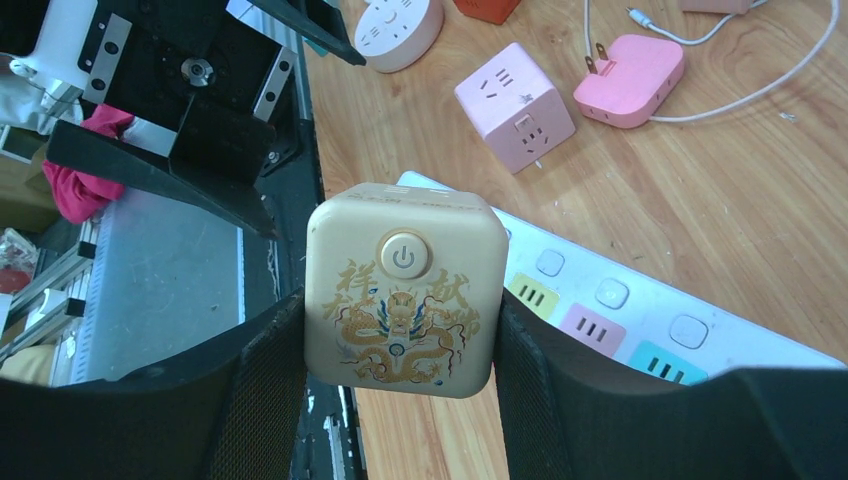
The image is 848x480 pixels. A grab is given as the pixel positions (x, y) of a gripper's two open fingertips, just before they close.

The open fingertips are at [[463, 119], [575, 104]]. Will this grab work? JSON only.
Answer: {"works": true}

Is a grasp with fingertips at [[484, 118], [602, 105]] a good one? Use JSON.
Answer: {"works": false, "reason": "finger_hits_object"}

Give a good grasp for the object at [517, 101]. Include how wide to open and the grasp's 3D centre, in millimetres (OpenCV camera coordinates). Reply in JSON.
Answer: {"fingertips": [[471, 144], [561, 77]], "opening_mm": 82, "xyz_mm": [73, -96, 330]}

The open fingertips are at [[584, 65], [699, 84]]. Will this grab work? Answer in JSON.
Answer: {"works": true}

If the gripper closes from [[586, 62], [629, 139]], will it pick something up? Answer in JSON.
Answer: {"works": true}

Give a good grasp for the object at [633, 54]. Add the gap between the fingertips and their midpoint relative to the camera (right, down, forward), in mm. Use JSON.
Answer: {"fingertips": [[622, 140], [668, 38]], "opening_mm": 86, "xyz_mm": [162, -107, 306]}

